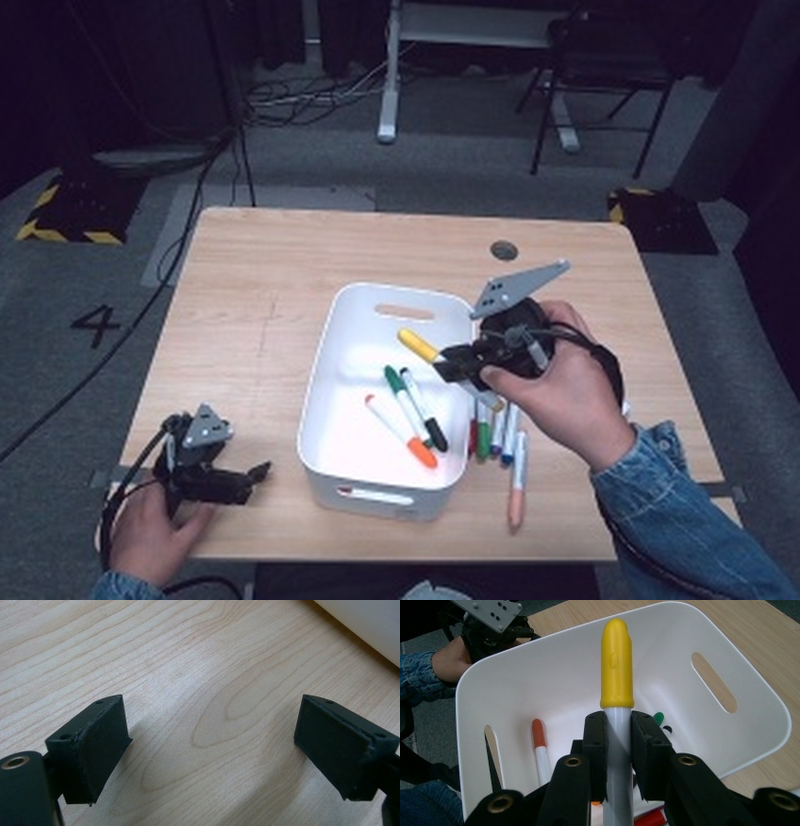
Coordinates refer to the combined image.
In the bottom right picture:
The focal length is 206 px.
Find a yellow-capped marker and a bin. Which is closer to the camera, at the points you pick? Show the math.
Yellow-capped marker: pixel (617, 666), depth ≈ 9.9 cm
Bin: pixel (777, 703), depth ≈ 16.5 cm
Depths: 9.9 < 16.5
Closer: yellow-capped marker
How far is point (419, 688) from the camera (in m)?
0.350
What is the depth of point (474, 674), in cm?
20.1
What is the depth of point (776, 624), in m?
0.389
